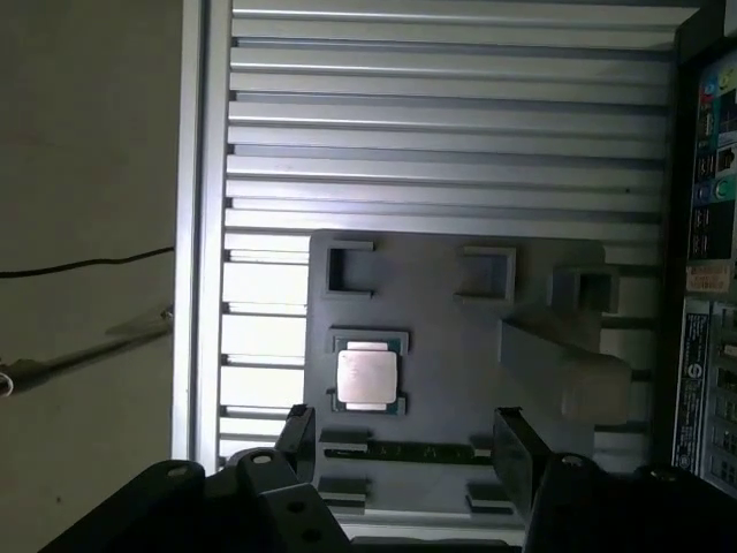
The image puts the cpu near (366, 376) at a depth of thirteen inches.
The distance from the camera to the spot at (24, 364) is eighteen inches.
Seen from the camera, the spot at (362, 512) lies at a depth of thirteen inches.
Seen from the camera, the spot at (484, 462) lies at a depth of twelve inches.
The spot at (44, 515) and the spot at (570, 52) differ in depth, and the closer of them is the spot at (570, 52).
Relative to the camera, the spot at (320, 74) sits at a depth of thirteen inches.
Relative to the camera, the spot at (658, 92) sits at a depth of thirteen inches.
